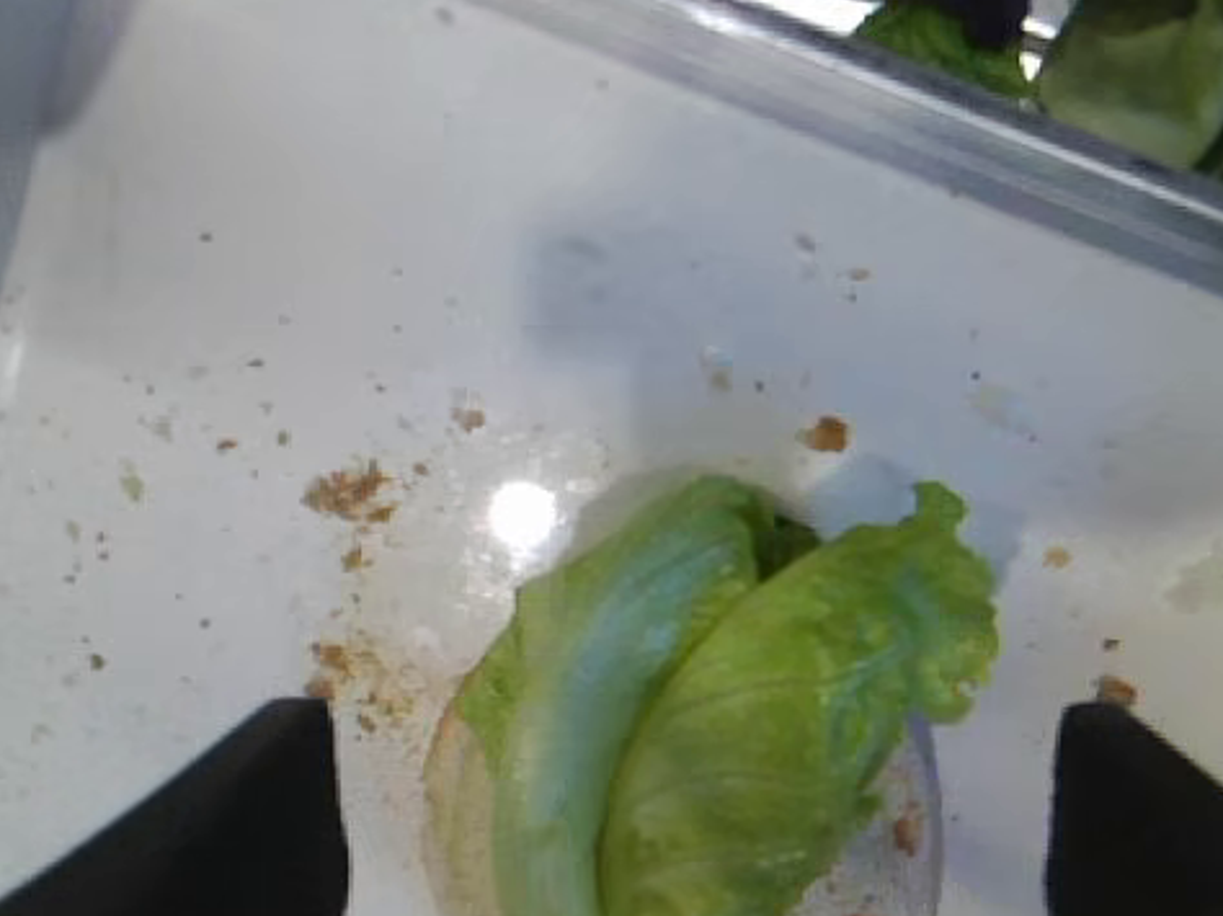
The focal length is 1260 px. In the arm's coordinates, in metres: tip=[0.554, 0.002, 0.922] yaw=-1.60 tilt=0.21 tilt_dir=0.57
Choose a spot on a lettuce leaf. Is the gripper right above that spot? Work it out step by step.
Lettuce leaf: at (739, 793)
Going straight down, the gripper lands at: (748, 575)
Error right in the image: about 0.000 m
Error up in the image: about -0.030 m
Image right, in the arm's axes = (cos(yaw), sin(yaw)) = (cos(-1.60), sin(-1.60)) = (-0.029, -1.000)
Image up, in the arm's axes = (-sin(yaw), cos(yaw)) = (1.000, -0.029)
Move = error right * image right + error up * image up = 0.000 * (-0.029, -1.000) + (-0.030) * (1.000, -0.029) = (-0.030, 0.001) m
Goal = tip + move = (0.554, 0.002) + (-0.030, 0.001) = (0.524, 0.003) m
Distance to move = sqrt((-0.030)^2 + 0.001^2) = 0.030 m
Lined up (within 0.02 m)? 0.030 >= 0.02, so no
